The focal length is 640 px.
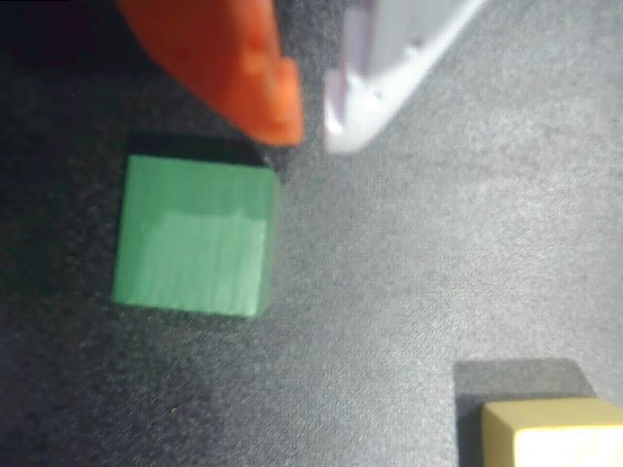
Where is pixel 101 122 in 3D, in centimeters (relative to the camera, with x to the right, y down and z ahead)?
(-5.9, -2.8, 15.9)

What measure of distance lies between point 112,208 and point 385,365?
0.078 metres

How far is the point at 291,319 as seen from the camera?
155mm

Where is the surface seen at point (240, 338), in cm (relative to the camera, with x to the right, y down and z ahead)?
(-2.2, 2.6, 15.5)

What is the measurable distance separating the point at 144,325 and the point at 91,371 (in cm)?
1.8

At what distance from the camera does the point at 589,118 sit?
0.517ft

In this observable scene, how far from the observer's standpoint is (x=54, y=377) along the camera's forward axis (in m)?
0.155

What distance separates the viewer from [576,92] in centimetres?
15.8

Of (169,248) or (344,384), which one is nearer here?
(169,248)

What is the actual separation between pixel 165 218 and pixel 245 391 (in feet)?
0.165

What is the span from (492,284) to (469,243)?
1.1 cm

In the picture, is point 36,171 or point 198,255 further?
point 36,171

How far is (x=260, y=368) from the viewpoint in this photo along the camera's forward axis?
15.5 cm

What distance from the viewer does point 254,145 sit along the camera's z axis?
6.21 inches

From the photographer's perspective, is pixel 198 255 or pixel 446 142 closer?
pixel 198 255

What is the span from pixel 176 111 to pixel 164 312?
5.0 centimetres

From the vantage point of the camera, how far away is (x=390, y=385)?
154 mm

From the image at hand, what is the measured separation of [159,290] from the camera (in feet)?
0.424

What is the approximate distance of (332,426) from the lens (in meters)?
0.154

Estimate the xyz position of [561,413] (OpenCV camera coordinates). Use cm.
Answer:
(5.1, 4.1, 14.0)

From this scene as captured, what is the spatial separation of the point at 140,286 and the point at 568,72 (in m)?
0.115
